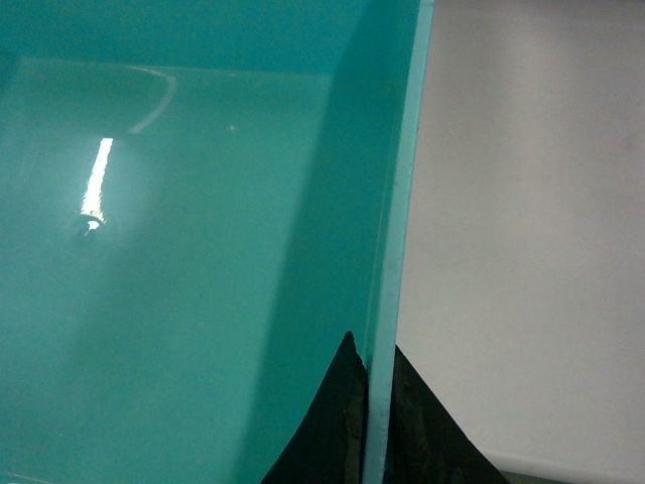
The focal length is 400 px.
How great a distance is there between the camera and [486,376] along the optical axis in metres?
0.261

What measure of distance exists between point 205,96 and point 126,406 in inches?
6.31

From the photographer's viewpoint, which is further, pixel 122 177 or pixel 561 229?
pixel 561 229

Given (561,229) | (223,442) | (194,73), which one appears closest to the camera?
(223,442)

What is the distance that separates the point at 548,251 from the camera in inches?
11.88

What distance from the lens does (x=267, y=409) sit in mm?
170

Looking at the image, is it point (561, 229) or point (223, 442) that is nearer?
point (223, 442)

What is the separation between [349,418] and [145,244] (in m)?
0.163

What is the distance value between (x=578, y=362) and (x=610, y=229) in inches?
4.48

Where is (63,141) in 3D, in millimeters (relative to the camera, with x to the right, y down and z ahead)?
(-146, -59, 220)

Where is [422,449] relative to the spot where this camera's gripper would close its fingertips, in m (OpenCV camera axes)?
(0.006, 0.009, -0.036)

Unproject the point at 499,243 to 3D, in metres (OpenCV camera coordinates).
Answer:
(0.128, -0.005, 0.307)

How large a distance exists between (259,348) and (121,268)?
8.0 centimetres

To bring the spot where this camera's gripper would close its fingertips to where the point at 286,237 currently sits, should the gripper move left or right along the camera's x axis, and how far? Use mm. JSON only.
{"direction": "left", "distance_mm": 30}

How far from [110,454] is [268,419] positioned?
0.069m

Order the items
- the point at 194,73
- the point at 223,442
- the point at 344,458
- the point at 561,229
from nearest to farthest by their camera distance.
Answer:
the point at 344,458 < the point at 223,442 < the point at 194,73 < the point at 561,229

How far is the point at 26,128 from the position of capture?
225mm

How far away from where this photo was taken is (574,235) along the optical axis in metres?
0.308

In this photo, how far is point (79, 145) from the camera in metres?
0.219

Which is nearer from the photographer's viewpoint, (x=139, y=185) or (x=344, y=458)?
(x=344, y=458)

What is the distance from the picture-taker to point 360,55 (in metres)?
0.199

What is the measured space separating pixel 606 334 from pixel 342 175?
0.216m

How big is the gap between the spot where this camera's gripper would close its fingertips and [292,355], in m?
0.082

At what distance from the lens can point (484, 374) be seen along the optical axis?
26.1 cm

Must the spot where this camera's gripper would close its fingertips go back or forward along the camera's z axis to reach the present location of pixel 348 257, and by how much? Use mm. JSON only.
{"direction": "forward", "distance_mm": 86}

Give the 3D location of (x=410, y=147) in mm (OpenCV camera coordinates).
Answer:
(18, -23, 91)

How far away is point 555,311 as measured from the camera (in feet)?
0.922
